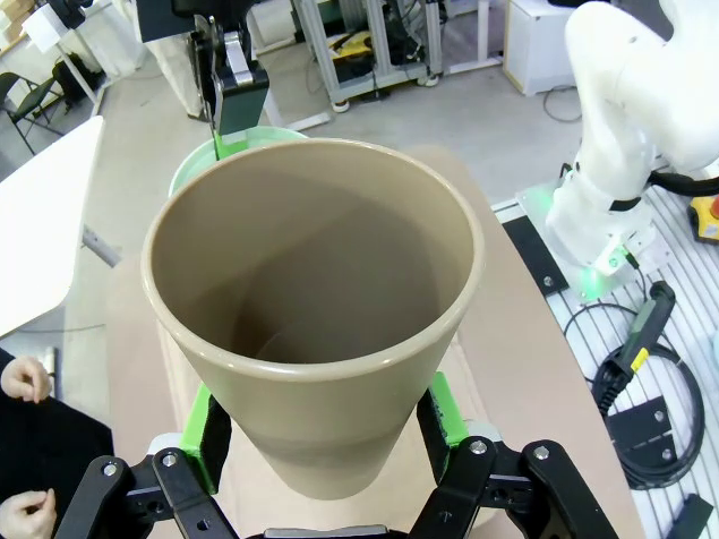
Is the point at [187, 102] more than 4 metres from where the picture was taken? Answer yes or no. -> No
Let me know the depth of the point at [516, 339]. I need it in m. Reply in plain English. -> Looking through the camera, the point at [516, 339] is about 0.45 metres away.
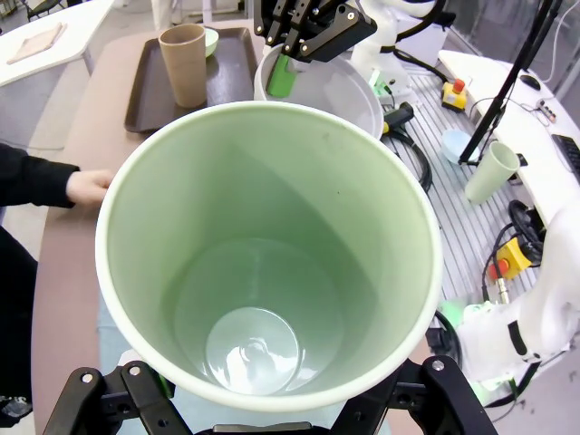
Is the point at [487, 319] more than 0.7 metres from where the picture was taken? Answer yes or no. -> No
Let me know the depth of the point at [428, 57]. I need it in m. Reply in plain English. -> Looking through the camera, the point at [428, 57] is about 2.19 metres away.
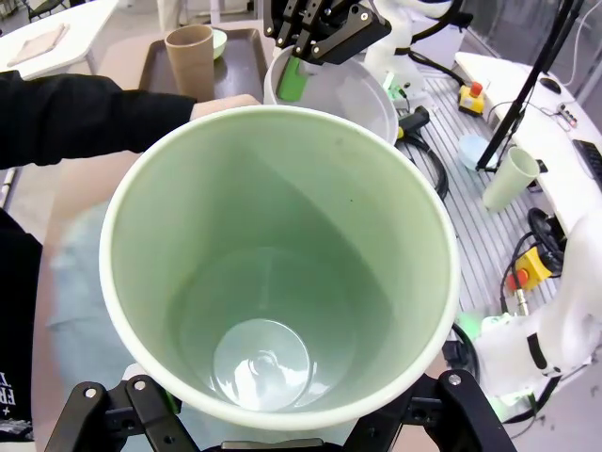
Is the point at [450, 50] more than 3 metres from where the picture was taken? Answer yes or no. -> No
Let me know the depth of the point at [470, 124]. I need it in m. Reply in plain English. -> Looking through the camera, the point at [470, 124] is about 0.92 metres away.
